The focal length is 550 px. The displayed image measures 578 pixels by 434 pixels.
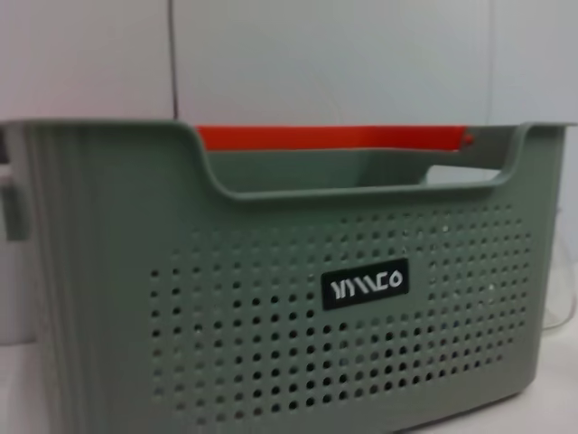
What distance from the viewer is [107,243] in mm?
254

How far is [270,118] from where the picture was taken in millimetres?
569

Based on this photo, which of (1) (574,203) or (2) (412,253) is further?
(1) (574,203)

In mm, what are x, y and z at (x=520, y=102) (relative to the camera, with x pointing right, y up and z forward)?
(308, 153, 720)

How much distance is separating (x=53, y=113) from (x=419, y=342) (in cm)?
35.7

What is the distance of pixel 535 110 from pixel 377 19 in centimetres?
27.2

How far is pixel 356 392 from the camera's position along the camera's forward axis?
32.3 centimetres

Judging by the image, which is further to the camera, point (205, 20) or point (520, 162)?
point (205, 20)

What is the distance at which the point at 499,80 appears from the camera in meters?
0.70

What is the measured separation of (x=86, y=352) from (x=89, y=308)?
0.073ft

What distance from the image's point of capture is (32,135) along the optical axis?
9.32 inches

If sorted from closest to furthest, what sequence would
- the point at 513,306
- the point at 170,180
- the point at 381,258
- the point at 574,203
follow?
the point at 170,180 → the point at 381,258 → the point at 513,306 → the point at 574,203

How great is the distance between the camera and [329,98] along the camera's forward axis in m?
0.60

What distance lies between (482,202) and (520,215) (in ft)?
0.12

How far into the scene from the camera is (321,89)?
591 mm

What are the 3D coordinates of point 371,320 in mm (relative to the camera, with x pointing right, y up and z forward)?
(51, -58, 318)

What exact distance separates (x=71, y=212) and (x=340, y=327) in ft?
0.51

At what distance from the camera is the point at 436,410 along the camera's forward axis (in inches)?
13.91

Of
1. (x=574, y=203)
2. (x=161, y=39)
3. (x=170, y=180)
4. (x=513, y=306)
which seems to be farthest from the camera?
(x=574, y=203)

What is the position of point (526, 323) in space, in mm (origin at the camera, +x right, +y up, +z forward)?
(167, -70, 380)

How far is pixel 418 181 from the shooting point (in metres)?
0.54

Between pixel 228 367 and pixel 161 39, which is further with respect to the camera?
pixel 161 39

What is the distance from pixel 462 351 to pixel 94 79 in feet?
1.23
